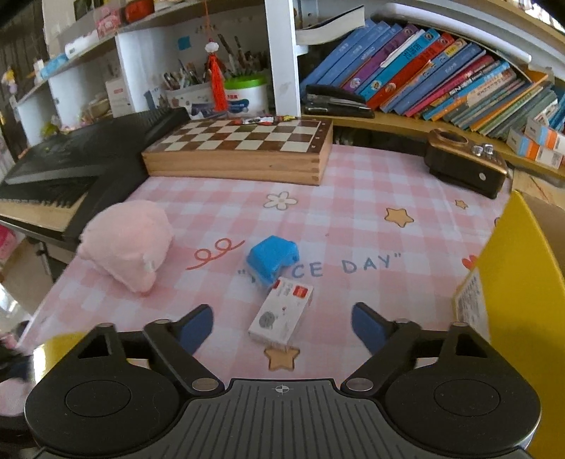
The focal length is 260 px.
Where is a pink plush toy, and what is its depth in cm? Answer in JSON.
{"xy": [127, 244], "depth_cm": 19.4}
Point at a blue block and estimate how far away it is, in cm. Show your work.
Position in the image: (272, 258)
Edge pixels: (252, 275), (290, 240)
Size in the image = √((290 − 252)² + (275 − 240)²) = 52 px
Real size ≈ 4.5 cm
Depth = focal length × real size / size in the image = 260 × 4.5 / 52 = 22.5 cm
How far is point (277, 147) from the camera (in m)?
0.325
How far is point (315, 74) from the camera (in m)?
0.430
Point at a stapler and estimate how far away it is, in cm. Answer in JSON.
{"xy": [335, 102], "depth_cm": 42.4}
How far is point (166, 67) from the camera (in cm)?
58.7
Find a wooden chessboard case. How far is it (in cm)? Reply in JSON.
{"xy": [240, 151], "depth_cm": 32.9}
